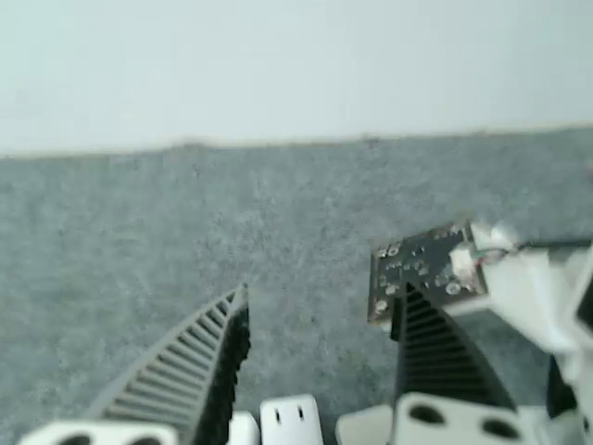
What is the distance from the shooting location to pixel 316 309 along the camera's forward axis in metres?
0.282

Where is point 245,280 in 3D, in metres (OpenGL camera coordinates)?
(-0.036, -0.041, -0.302)

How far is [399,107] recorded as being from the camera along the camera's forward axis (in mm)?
416

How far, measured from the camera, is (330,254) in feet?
1.051

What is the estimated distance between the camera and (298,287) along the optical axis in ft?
0.972

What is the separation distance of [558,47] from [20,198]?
1.663ft

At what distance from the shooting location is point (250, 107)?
1.333 ft

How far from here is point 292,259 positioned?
0.317 m

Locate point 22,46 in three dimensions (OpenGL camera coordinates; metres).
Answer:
(-0.231, 0.150, -0.355)

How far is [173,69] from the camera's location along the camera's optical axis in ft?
1.235

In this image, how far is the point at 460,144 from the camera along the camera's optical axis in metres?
0.435

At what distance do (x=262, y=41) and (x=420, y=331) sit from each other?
325 millimetres

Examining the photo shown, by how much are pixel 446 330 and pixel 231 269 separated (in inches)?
8.87

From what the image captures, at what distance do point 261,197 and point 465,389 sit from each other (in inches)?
11.98

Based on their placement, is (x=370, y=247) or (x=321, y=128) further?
(x=321, y=128)

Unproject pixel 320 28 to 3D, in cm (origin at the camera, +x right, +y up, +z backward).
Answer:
(2.2, 16.7, -36.0)

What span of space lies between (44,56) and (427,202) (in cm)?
35.6

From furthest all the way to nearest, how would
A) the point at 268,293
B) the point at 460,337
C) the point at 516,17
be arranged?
1. the point at 516,17
2. the point at 268,293
3. the point at 460,337

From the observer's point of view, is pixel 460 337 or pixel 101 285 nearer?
pixel 460 337

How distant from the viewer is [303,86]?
39.5cm

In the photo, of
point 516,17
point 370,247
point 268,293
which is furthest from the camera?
point 516,17

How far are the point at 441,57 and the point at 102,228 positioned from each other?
33.4cm

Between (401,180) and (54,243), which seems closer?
(54,243)
